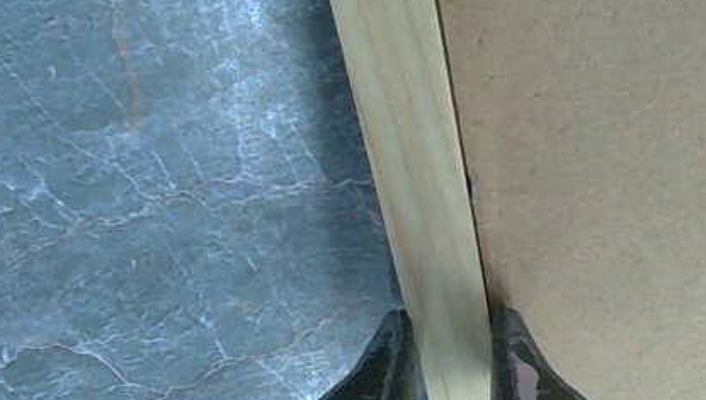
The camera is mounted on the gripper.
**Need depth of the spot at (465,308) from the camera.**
0.141 meters

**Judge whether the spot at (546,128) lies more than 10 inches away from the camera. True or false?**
false

